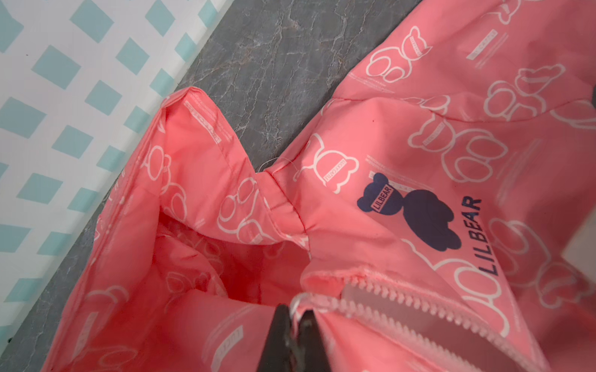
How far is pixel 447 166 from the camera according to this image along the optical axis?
198mm

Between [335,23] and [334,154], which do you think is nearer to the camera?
[334,154]

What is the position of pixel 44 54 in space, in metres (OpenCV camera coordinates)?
(-0.257, -0.125, 0.244)

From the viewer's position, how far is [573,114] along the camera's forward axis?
0.179 m

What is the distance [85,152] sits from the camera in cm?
30.5

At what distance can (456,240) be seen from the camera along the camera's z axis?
0.560 feet

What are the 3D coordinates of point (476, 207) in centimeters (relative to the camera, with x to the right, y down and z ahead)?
(12.8, 1.4, 18.5)

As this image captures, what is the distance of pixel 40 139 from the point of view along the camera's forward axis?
0.870 feet

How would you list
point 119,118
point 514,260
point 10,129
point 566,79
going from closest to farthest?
1. point 514,260
2. point 566,79
3. point 10,129
4. point 119,118

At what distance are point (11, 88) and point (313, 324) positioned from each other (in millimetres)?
346

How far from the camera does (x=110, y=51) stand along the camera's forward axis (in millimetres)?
288

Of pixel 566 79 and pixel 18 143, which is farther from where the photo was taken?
pixel 18 143

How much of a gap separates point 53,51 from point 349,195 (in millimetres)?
326

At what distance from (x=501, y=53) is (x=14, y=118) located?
1.497 ft

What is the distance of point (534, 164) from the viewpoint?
180 mm

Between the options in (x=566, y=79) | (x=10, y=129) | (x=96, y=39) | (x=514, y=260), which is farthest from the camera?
(x=96, y=39)

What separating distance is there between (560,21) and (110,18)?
43.7cm

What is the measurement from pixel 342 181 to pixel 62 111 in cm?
31.7

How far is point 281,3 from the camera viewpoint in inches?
12.40

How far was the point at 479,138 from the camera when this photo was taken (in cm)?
19.8

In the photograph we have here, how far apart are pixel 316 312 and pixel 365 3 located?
1.018ft

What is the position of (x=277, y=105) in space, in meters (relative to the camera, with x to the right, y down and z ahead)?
(-0.023, -0.082, 0.272)

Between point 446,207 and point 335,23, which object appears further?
point 335,23
